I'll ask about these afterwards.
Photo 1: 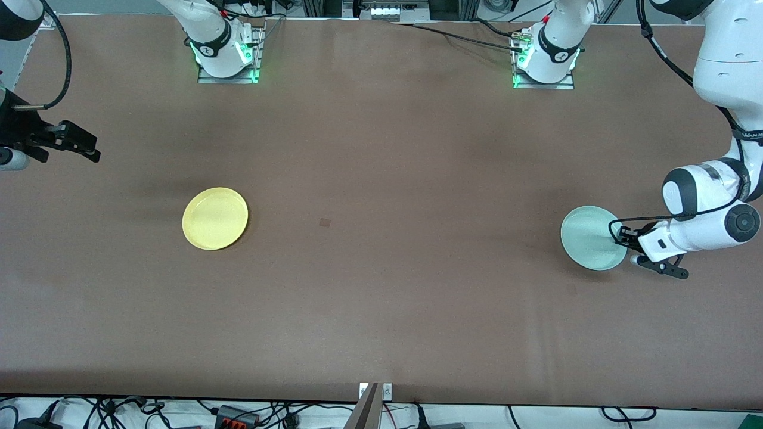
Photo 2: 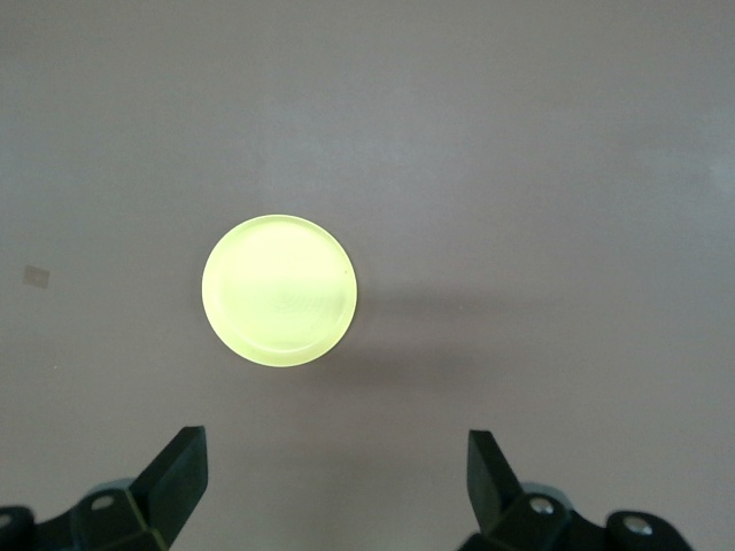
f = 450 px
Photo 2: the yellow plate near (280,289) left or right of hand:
Left
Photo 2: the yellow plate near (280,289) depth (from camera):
546 millimeters
